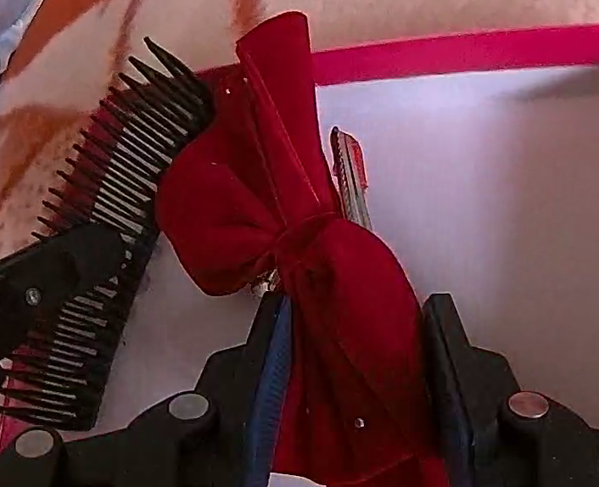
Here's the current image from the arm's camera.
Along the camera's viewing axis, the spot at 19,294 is 13 cm out.
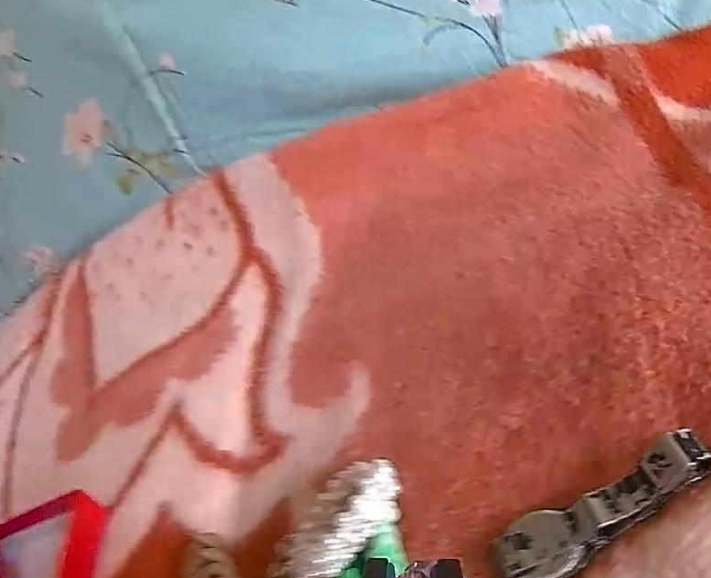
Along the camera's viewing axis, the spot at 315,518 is 24 cm out.
